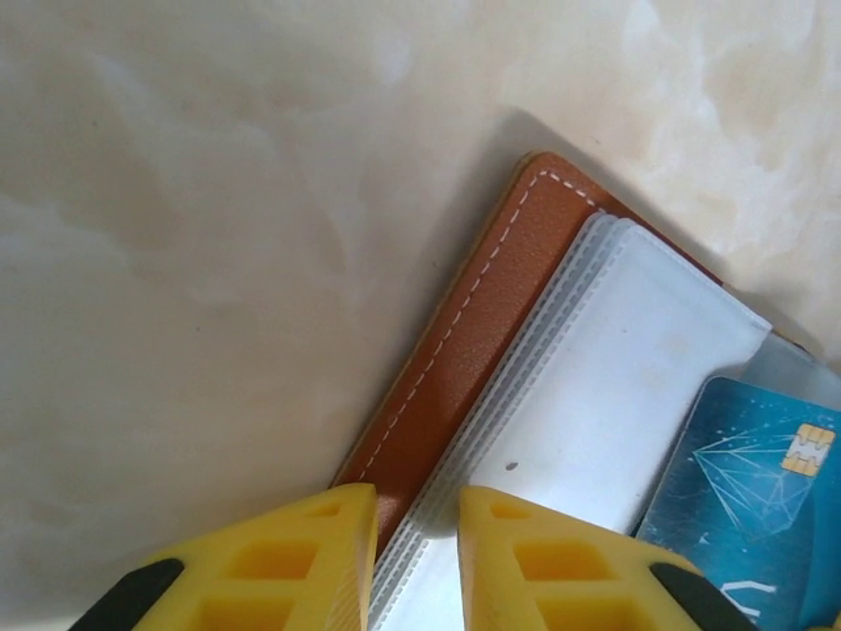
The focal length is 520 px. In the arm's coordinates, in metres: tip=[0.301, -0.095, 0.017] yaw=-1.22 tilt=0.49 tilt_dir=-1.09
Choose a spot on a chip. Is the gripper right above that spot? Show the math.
Chip: pixel (808, 450)
Going straight down, the gripper lands at: (416, 508)
Error right in the picture ≈ 0.088 m
Error up in the picture ≈ -0.004 m
Picture right, in the arm's axes = (cos(yaw), sin(yaw)) = (cos(-1.22), sin(-1.22)) = (0.344, -0.939)
Picture up, in the arm's axes = (-sin(yaw), cos(yaw)) = (0.939, 0.344)
Move = error right · picture right + error up · picture up = 0.088 · (0.344, -0.939) + (-0.004) · (0.939, 0.344) = (0.027, -0.084) m
New position = tip + move = (0.301, -0.095) + (0.027, -0.084) = (0.328, -0.179) m
Length of the move = √(0.027² + (-0.084)²) = 0.088 m
Lined up (within 0.02 m)? 0.088 ≥ 0.02, so no
